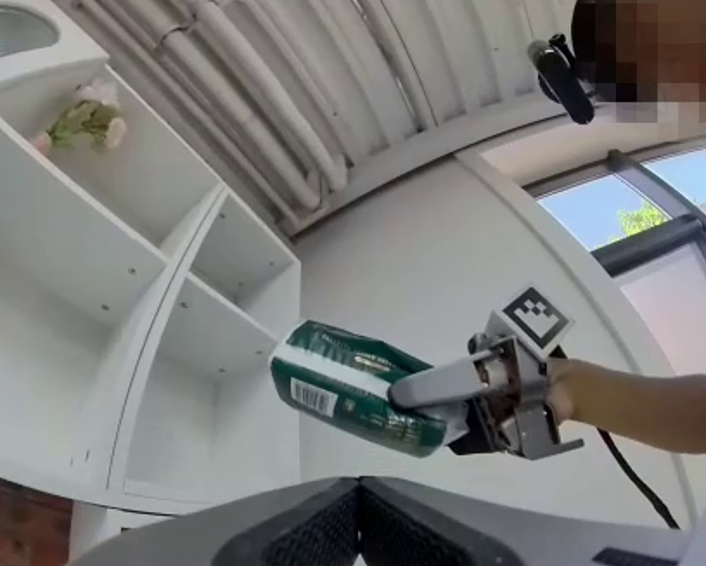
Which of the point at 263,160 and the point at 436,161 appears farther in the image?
the point at 436,161

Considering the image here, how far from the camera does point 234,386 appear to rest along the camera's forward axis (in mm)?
559

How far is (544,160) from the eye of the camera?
1.302m

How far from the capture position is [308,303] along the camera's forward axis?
121.0 centimetres

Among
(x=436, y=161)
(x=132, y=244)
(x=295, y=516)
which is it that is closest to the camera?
(x=295, y=516)

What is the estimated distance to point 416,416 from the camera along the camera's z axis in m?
0.194

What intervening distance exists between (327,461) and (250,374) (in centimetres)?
38.8

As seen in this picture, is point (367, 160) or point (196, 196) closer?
point (196, 196)

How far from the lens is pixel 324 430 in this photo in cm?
75.0

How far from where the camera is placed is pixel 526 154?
4.253ft

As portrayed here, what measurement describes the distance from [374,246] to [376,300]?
0.328 m

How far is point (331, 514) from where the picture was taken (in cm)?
6.3

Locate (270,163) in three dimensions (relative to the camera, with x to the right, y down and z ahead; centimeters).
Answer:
(-37.4, -56.3, 118.1)

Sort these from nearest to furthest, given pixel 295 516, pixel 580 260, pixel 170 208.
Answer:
pixel 295 516 → pixel 170 208 → pixel 580 260

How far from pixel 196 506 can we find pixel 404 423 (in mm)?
263

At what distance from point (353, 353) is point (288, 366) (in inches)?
2.39

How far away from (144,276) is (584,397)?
59.4 centimetres

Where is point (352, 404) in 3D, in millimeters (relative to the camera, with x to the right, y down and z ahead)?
(-1, 101, 203)

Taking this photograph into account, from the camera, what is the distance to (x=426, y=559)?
0.149ft

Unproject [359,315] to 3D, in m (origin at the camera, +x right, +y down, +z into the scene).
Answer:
(0.023, 0.126, 1.006)

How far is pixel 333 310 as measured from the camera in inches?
43.11

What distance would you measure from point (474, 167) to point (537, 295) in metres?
1.286

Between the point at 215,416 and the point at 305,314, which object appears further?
the point at 305,314
